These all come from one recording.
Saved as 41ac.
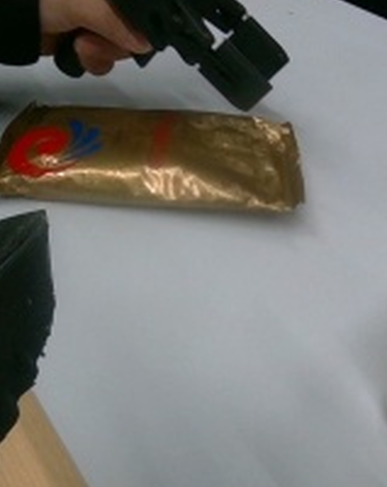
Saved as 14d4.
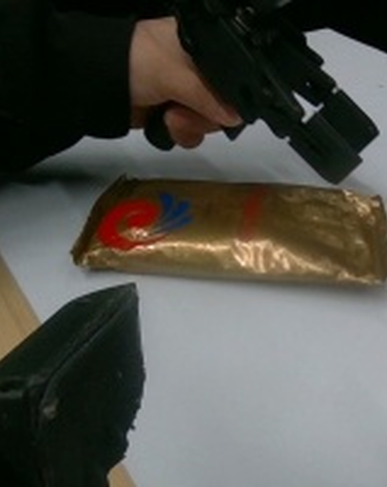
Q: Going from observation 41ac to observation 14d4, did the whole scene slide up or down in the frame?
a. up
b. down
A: b
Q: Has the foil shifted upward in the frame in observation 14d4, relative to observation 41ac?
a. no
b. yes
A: a
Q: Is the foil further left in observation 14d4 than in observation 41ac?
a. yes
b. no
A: b
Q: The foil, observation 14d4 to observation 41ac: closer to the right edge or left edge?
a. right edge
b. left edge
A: b
